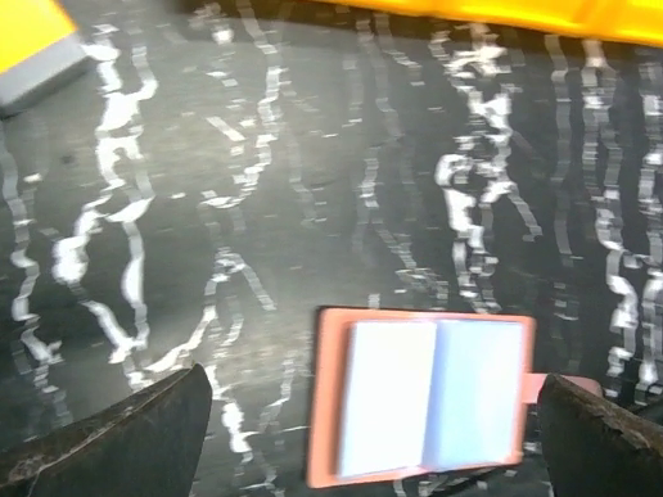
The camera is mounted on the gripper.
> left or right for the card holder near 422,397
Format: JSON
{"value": "right"}
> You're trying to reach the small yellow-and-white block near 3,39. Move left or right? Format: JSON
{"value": "left"}
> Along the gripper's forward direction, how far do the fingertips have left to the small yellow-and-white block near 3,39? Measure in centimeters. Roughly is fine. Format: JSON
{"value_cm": 14}
